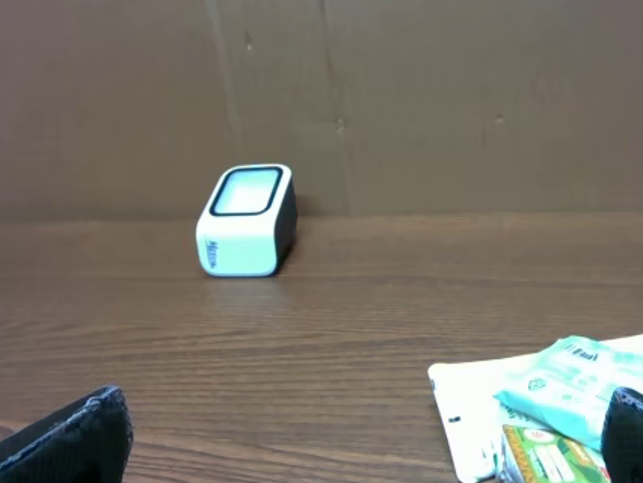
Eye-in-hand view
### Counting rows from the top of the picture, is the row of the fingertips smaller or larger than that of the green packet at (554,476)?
The row number is smaller for the fingertips.

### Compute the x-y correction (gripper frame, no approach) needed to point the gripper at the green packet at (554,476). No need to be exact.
It's 9 cm to the right and 12 cm down in the gripper's frame.

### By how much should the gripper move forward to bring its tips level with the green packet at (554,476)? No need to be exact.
About 9 cm, forward only.

